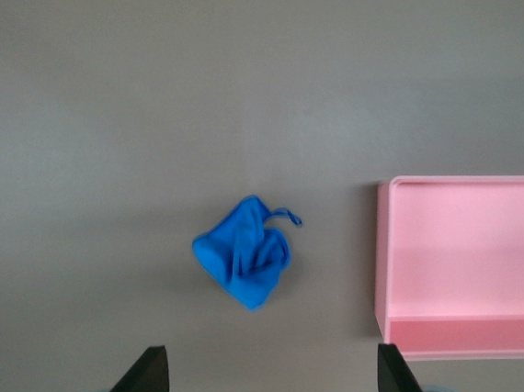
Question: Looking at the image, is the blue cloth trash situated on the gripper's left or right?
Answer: Left.

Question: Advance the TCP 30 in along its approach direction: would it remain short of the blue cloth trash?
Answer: Nope.

